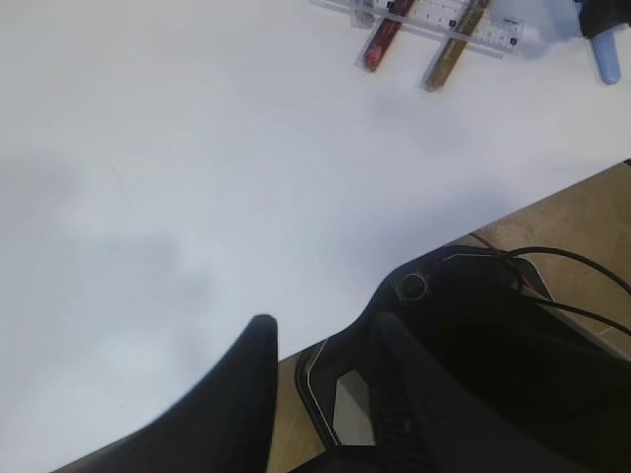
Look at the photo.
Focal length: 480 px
Q: I need the distance from the fingertips to the ruler at column 498, row 32. Use cm. Roughly is fine.
A: Looks like 35 centimetres.
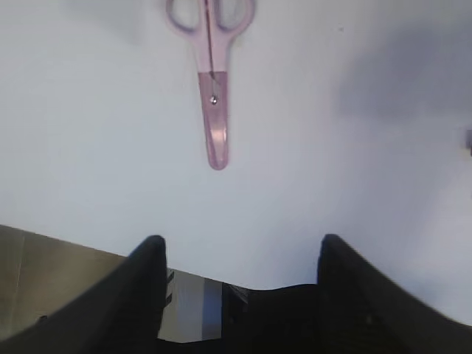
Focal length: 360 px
Q: I need the distance from the fingertips to the pink scissors. Use cm. Roughly is fine.
A: Looks like 15 centimetres.
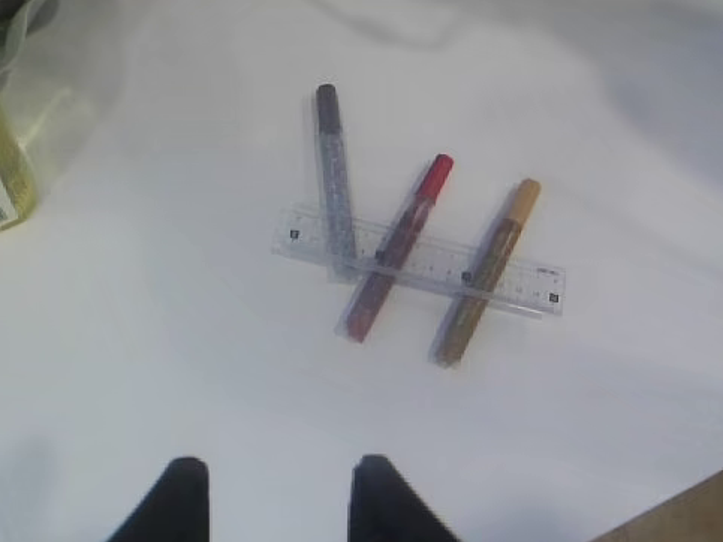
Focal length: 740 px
Q: I need the distance from the fingertips to the ruler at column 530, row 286. Use cm. Roughly is fine.
A: Looks like 34 centimetres.
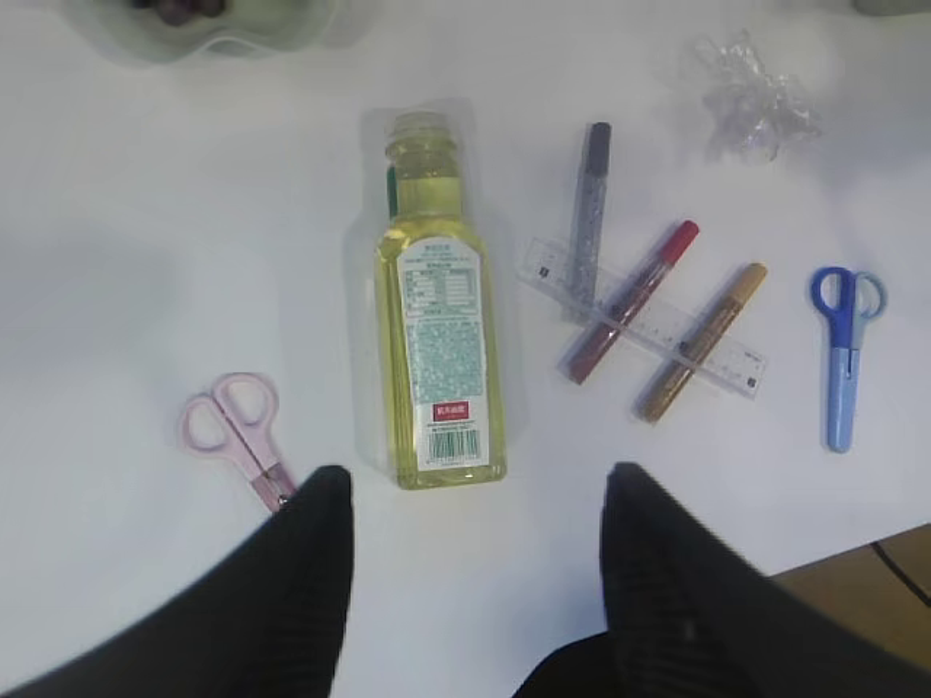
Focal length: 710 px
Q: I need the distance from the fingertips to the pink scissors. Use cm. Roughly is fine.
A: Looks like 30 centimetres.
